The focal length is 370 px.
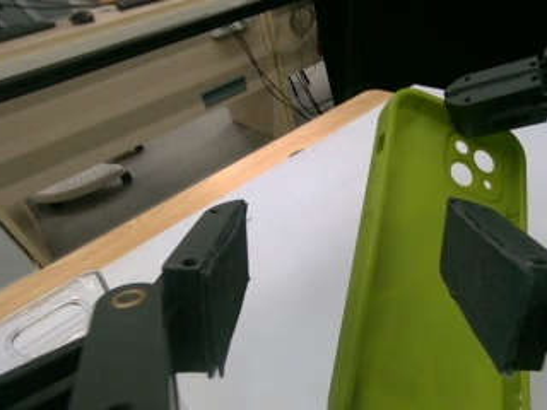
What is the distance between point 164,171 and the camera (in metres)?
1.949

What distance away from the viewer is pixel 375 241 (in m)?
0.136

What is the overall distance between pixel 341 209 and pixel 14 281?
139.9 cm

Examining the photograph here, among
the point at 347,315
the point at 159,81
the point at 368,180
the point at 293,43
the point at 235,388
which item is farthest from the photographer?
the point at 293,43

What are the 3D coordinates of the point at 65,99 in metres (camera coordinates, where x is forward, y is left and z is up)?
(1.279, 0.681, 0.347)

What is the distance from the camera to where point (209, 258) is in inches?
2.99

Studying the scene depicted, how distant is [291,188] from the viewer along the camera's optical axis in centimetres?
46.0

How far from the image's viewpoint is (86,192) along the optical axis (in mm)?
1821

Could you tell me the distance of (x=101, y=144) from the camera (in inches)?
55.52

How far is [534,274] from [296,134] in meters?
0.577

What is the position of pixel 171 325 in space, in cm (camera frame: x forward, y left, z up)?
(7.3, 1.9, -2.3)

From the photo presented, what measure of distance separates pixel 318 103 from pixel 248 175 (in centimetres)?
161.1

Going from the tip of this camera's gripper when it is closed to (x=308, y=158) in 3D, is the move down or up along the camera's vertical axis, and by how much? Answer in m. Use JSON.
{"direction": "up", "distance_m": 0.071}

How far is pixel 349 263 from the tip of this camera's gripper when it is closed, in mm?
241

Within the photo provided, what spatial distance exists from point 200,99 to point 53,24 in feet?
1.817

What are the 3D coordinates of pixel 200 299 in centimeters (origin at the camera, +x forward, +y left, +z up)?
(7.3, 1.4, -1.8)

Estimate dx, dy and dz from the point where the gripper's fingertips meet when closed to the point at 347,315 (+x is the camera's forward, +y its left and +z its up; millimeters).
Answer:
(20, -6, -33)

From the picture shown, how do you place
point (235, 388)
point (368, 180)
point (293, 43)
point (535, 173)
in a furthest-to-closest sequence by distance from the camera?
point (293, 43), point (535, 173), point (235, 388), point (368, 180)

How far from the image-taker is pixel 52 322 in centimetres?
37.4

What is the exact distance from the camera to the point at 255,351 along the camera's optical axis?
11.56 inches

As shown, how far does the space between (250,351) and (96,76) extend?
4.201 ft

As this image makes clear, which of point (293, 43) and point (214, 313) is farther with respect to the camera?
point (293, 43)

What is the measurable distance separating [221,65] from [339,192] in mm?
1267

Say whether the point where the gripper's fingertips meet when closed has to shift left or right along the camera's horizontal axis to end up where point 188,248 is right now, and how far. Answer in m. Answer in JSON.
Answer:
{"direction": "left", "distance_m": 0.039}

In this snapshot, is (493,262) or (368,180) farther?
(368,180)

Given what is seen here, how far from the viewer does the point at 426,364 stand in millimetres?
135

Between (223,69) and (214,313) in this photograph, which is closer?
(214,313)
